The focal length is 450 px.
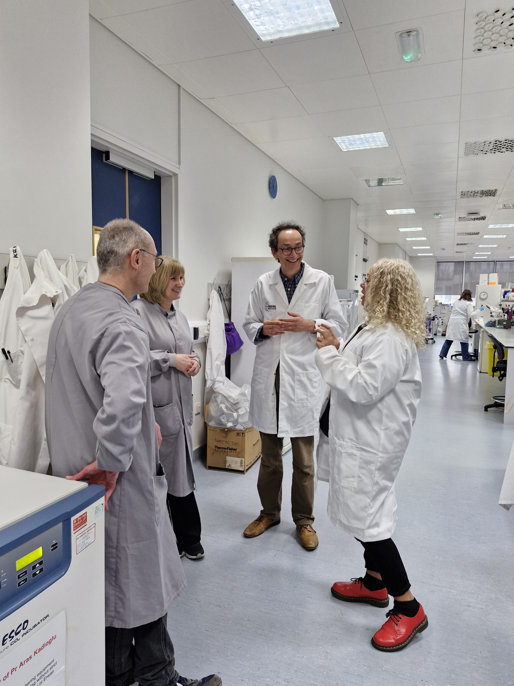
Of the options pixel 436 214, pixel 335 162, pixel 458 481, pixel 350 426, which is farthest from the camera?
pixel 436 214

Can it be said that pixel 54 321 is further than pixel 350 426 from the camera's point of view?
No

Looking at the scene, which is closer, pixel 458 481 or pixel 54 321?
pixel 54 321

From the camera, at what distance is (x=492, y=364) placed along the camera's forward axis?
7.07 metres

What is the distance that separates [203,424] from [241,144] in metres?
2.66

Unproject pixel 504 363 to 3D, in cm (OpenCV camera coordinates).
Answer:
(314, 26, 564)

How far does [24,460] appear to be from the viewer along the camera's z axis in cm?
150

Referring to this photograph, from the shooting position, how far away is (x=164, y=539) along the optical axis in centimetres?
139

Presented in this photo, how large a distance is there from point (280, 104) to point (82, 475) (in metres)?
3.36

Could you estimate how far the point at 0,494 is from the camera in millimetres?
932

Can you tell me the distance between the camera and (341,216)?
694cm

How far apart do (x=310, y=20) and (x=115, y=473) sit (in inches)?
103

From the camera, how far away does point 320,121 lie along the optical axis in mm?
3939

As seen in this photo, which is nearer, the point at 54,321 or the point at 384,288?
the point at 54,321

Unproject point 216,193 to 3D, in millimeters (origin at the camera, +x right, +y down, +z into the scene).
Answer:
(-345, -1292, 3854)

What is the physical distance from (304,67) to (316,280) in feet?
5.39

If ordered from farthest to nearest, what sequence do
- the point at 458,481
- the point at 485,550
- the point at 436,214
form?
the point at 436,214
the point at 458,481
the point at 485,550

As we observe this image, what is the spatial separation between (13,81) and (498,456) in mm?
4077

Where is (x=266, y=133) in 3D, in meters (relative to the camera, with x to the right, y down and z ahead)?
(0.09, -1.97, 4.21)

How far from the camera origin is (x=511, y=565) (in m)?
2.20

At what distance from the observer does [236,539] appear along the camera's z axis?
2.40 meters

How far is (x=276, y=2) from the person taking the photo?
236cm

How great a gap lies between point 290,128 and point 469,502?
340 centimetres
